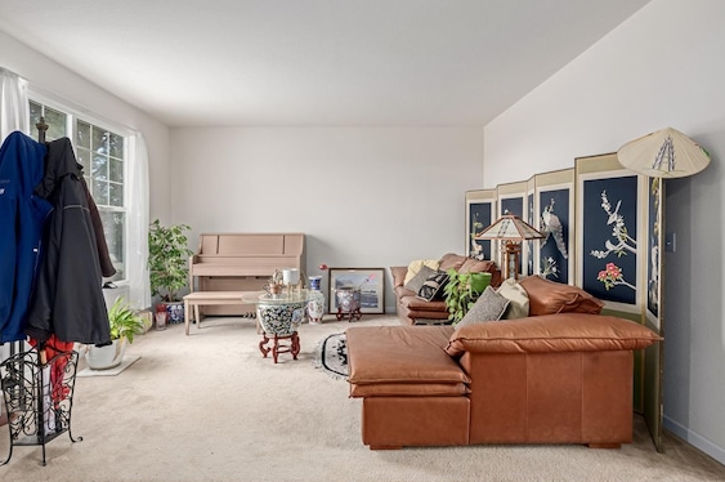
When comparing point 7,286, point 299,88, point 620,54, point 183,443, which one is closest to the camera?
point 7,286

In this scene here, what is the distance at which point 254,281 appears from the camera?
5.79m

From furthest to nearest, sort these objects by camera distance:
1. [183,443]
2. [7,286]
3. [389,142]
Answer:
1. [389,142]
2. [183,443]
3. [7,286]

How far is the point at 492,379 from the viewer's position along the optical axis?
2365 millimetres

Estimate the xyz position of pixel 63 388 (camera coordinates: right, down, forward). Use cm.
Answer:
(-181, 89, 253)

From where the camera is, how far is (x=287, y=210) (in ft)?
20.5

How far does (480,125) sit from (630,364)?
4.51 metres

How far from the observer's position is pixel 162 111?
210 inches

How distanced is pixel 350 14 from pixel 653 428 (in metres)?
3.17

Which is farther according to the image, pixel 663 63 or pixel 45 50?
pixel 45 50

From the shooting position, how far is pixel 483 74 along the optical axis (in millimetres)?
4036

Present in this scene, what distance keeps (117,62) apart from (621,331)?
14.4 feet

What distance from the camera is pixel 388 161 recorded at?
6.25 metres

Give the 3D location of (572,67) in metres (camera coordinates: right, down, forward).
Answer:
(1.89, -1.57, 3.77)

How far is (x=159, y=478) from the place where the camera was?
2146mm

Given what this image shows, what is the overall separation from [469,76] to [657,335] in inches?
111

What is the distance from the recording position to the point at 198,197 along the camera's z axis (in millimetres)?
6244

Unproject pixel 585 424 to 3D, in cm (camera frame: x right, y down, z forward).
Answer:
(124, 102, 239)

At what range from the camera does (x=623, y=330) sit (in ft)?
7.63

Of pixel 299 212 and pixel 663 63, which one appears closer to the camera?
pixel 663 63

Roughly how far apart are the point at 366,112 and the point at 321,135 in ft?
3.35

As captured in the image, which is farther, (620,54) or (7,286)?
(620,54)

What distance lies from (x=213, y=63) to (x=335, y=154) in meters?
2.70
